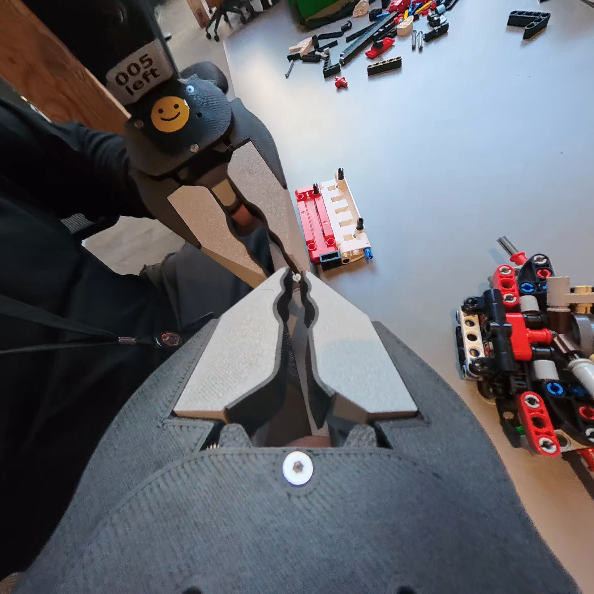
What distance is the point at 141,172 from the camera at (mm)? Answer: 165 millimeters
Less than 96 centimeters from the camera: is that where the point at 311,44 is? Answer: yes
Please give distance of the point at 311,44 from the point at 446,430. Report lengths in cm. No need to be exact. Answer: 55 centimeters
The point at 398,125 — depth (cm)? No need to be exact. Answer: 25 centimeters
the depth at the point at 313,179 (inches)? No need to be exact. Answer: 10 inches
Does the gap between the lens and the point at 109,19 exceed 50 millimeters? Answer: yes
